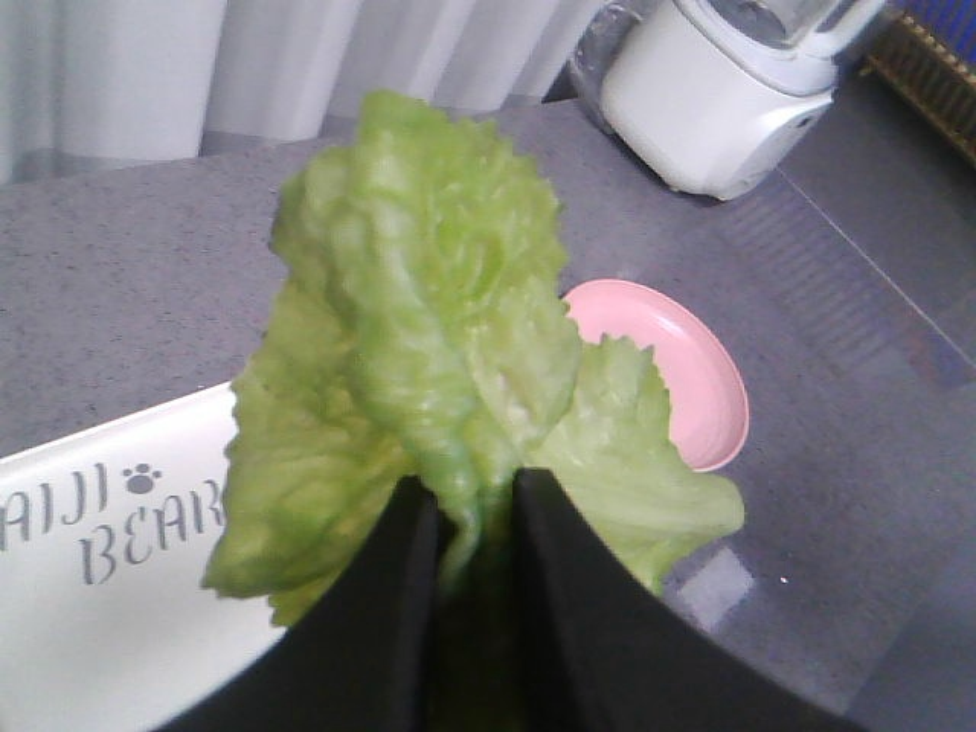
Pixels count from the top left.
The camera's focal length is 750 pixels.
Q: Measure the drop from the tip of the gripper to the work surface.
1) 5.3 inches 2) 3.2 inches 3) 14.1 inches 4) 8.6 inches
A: 3)
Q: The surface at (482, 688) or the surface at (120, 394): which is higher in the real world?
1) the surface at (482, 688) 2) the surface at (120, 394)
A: 1)
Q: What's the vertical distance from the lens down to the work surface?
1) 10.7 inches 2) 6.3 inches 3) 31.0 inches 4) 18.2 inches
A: 4)
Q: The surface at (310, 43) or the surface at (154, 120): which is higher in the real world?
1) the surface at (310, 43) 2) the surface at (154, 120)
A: 1)
